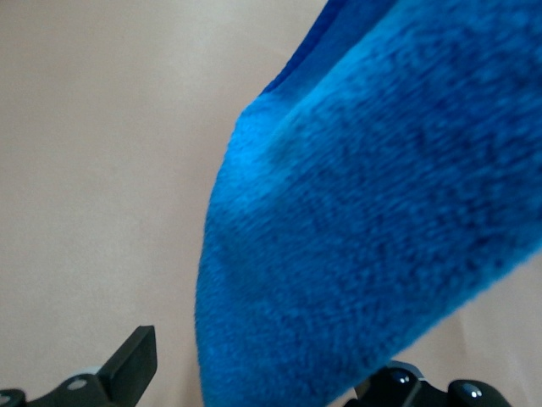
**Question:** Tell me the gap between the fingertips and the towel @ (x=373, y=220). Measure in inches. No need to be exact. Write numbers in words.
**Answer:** three inches

